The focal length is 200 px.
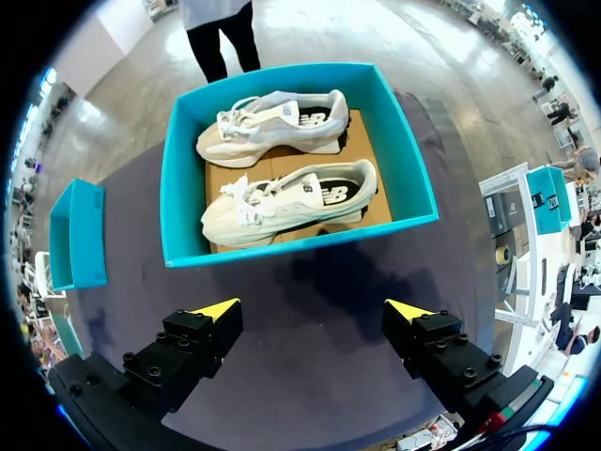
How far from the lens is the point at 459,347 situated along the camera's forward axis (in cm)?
5.1

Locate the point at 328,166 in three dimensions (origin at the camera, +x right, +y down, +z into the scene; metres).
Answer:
(0.021, -0.092, 0.274)

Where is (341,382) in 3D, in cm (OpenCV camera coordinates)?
(5.9, 32.4, 32.9)

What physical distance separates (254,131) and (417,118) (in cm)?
40.4

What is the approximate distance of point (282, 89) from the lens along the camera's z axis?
0.299 metres

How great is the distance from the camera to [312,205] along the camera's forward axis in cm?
25.6

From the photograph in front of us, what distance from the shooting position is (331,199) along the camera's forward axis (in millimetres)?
308

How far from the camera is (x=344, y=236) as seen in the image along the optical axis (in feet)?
0.722

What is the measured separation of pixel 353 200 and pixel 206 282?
0.310 metres

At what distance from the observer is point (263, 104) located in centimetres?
27.6

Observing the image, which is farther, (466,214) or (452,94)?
(452,94)

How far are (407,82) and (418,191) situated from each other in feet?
6.341

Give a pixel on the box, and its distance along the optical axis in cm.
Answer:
(300, 246), 21.7 cm

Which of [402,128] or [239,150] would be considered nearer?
[402,128]

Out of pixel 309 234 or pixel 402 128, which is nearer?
pixel 402 128

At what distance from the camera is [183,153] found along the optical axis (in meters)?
0.272

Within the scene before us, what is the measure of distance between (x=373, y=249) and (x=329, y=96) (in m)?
0.287

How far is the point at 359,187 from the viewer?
309 millimetres
